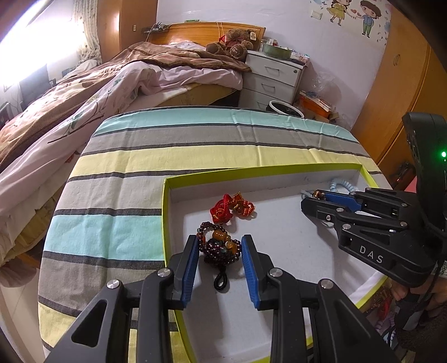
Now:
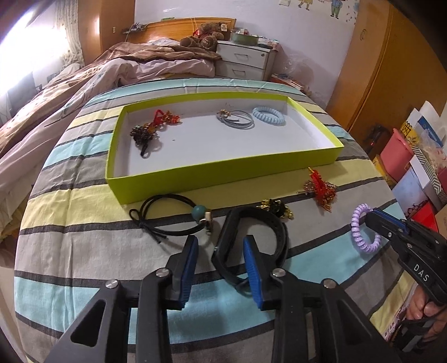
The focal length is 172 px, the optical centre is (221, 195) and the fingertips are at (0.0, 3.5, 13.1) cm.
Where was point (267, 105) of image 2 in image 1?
[340, 175]
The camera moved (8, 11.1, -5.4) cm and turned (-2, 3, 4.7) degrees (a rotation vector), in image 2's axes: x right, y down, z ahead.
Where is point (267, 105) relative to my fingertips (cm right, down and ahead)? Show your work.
In image 1: (340, 175)
Lens distortion: too large to triangulate
Depth by eye ≈ 26.7 cm
Right of the camera ≈ 8.1 cm
Down from the camera ≈ -16.0 cm
Offset = (right, down, depth) − fingertips = (8.1, -16.0, 26.7) − (0.0, 3.5, 13.1) = (8.1, -19.5, 13.6) cm
If I closed now, would that point be between the fingertips? no
